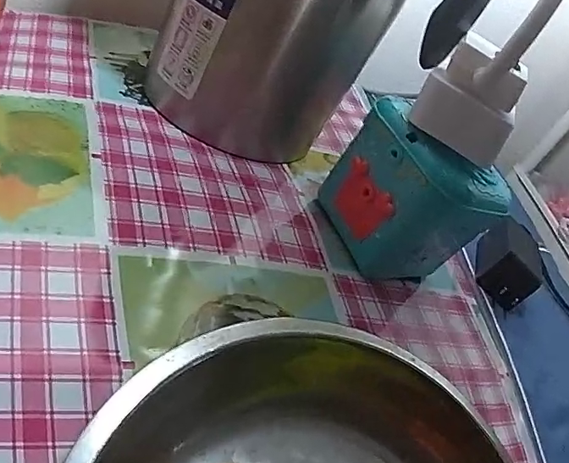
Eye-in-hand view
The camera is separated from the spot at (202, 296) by 0.235 metres.
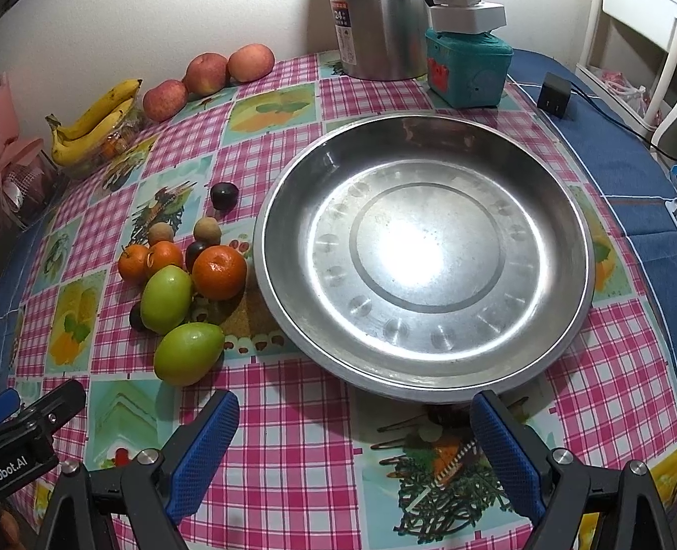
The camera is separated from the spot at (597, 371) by 0.140 metres.
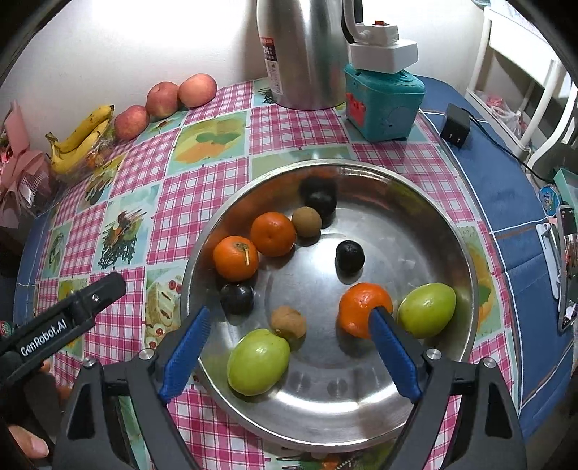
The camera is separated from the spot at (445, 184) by 0.202 metres.
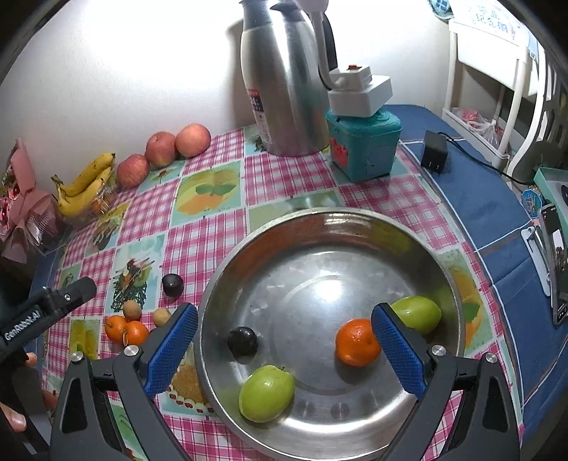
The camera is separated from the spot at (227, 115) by 0.397 metres.
